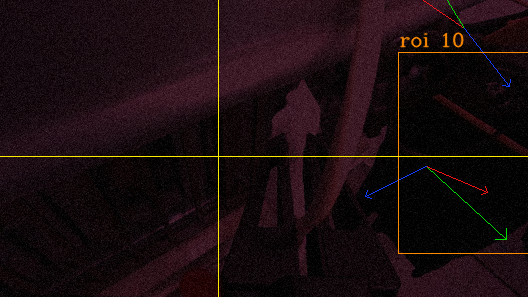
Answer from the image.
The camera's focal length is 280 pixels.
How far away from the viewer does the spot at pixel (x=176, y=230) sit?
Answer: It's about 109.0 cm away.
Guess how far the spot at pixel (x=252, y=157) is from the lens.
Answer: Roughly 109.3 cm from the viewpoint.
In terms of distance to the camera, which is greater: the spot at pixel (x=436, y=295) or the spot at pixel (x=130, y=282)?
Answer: Looks like the spot at pixel (x=436, y=295).
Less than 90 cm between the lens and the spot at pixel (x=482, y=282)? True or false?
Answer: False.
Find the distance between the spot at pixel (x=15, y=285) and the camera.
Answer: Somewhere near 75.5 cm.
